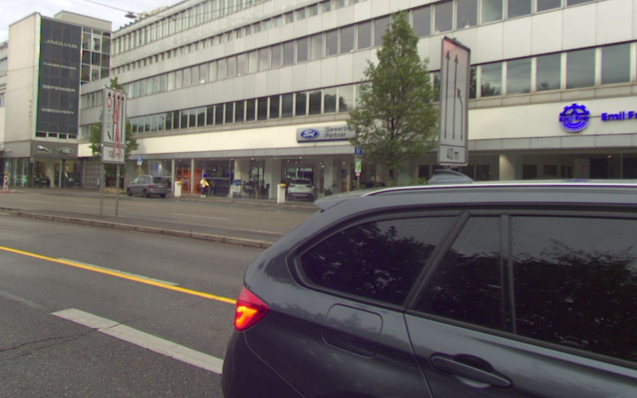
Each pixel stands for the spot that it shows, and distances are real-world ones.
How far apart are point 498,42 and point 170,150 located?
28624 mm

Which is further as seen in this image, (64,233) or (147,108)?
(147,108)

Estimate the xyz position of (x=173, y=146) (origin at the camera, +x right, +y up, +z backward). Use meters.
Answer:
(-12.56, 4.35, -44.31)

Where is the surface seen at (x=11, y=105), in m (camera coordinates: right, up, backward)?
(-36.12, 10.55, -57.42)

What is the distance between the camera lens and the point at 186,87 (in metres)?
47.2

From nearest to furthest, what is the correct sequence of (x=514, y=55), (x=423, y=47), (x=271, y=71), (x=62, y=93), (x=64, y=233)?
(x=64, y=233) → (x=514, y=55) → (x=423, y=47) → (x=271, y=71) → (x=62, y=93)

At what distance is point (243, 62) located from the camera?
134ft

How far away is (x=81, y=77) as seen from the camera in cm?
6212

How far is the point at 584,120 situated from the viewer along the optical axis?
23.5 meters

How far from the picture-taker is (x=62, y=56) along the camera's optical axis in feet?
185

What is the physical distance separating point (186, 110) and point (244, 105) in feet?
16.7

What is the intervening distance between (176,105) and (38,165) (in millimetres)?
34181

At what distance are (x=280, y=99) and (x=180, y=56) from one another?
20095 mm

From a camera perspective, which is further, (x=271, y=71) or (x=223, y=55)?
(x=223, y=55)

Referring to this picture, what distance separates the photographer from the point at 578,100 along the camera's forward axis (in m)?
23.6

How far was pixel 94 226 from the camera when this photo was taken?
13.4 m

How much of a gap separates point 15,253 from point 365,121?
18344 mm

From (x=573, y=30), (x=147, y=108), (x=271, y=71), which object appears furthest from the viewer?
(x=147, y=108)

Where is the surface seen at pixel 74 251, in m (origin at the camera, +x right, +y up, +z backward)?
(-4.40, -0.95, -9.14)

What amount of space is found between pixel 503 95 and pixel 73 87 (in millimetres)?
49013

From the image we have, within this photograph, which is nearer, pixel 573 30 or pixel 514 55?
pixel 573 30

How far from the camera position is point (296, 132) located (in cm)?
3442

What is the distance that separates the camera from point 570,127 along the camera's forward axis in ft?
77.7
